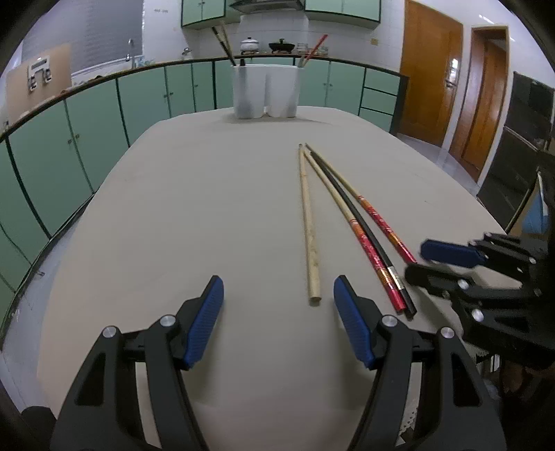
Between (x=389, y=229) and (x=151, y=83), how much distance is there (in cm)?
188.7

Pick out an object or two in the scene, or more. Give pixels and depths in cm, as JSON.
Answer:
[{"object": "white two-compartment holder", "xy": [266, 91], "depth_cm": 39.3}, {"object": "table", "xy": [194, 214], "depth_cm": 18.3}]

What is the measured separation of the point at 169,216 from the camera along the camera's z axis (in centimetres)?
18.1

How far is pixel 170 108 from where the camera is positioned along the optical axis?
1.512 metres

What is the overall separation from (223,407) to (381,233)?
0.176 metres

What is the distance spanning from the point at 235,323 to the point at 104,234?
0.531 feet

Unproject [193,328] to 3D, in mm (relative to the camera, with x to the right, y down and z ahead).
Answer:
(-34, 39, 72)

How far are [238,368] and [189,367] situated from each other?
4.7cm

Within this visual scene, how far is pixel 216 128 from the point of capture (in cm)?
37.2

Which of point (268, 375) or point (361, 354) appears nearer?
point (361, 354)

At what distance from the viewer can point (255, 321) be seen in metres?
0.117

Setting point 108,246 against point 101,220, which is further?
point 101,220

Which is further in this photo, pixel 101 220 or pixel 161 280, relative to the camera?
pixel 101 220

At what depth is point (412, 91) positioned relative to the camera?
194.2cm

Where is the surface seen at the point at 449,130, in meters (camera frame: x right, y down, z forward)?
(2.415, -1.379, 2.065)

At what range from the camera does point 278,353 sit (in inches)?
4.05

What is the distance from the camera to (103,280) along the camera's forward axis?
4.88 inches

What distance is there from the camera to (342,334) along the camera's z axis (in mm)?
111
